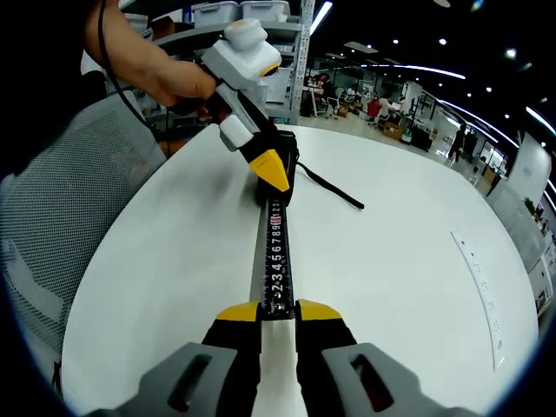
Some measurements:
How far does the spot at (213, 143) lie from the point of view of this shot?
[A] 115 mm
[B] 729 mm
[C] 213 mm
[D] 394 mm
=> D
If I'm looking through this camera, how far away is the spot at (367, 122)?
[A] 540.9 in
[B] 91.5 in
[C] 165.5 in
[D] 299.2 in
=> C
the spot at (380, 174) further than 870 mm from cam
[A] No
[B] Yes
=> A
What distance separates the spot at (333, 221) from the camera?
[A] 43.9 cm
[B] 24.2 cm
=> B
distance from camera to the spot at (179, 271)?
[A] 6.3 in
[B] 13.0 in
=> A
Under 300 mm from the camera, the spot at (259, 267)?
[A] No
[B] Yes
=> B
